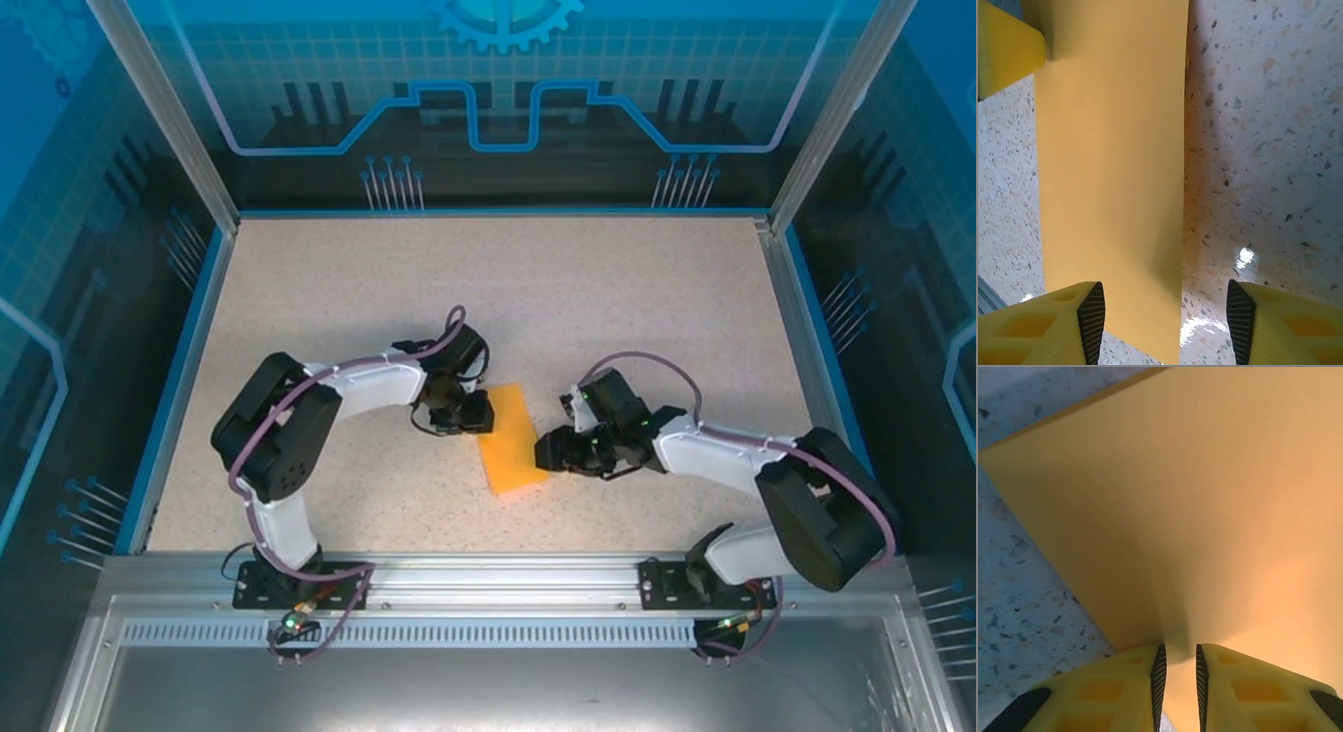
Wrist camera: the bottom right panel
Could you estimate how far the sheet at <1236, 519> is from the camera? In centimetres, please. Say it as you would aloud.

Eight centimetres.

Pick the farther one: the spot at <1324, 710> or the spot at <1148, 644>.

The spot at <1148, 644>.

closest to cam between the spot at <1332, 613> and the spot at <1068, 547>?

The spot at <1068, 547>.

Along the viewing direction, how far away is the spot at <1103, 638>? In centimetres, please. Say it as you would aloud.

Eight centimetres.

